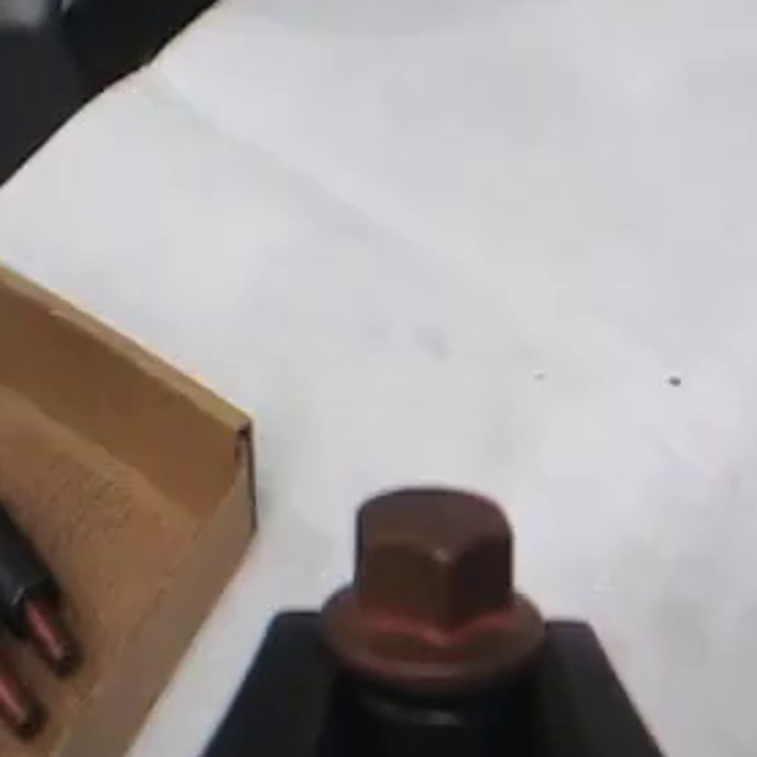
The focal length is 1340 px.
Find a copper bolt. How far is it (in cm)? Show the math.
Pixel: (428, 619)
Endpoints: (358, 563), (542, 631)
Apparent size = √((542 − 358)² + (631 − 563)²) = 196 px
Real size ≈ 1.5 cm
Distance from the camera = focal length × real size / apparent size = 1340 × 1.5 / 196 = 10.3 cm
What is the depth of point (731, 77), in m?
0.464
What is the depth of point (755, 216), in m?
0.423
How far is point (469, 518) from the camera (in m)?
0.109
